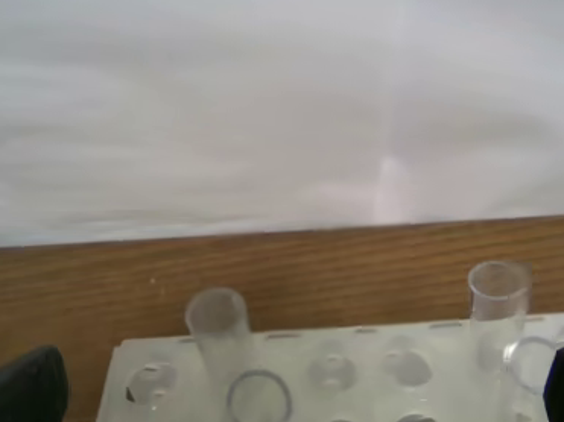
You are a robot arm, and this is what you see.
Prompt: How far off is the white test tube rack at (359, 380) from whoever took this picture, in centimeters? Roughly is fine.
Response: about 17cm

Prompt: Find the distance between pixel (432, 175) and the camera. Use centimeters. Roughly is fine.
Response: about 32cm

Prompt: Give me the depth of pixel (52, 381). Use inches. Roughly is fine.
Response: about 4in

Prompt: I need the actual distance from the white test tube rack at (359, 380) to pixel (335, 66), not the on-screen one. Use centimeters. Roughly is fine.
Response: about 17cm

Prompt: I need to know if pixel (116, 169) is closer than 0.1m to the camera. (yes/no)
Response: no

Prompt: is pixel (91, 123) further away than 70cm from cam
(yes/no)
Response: no

